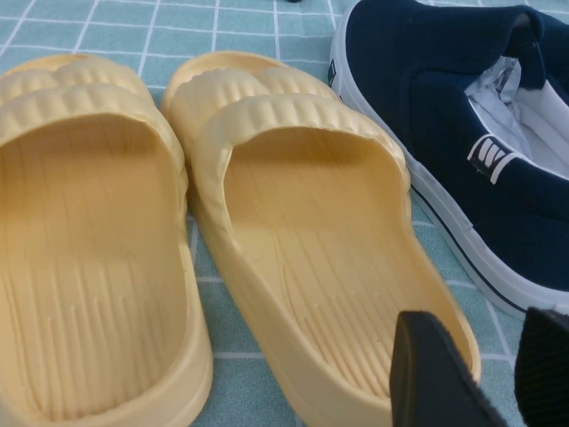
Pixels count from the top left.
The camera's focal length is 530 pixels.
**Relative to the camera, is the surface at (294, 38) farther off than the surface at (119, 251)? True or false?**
true

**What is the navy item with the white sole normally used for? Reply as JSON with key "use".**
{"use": "worn on the foot for walking"}

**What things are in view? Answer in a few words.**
Two yellow slides, a navy shoe, gripper fingers

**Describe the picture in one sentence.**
A pair of pale yellow ridged slides sits beside a navy shoe with a white sole on a blue-green surface with a white grid, with black gripper fingers at the lower right.

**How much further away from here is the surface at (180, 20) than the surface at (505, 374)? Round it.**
20 centimeters

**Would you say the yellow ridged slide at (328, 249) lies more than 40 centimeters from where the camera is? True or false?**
false

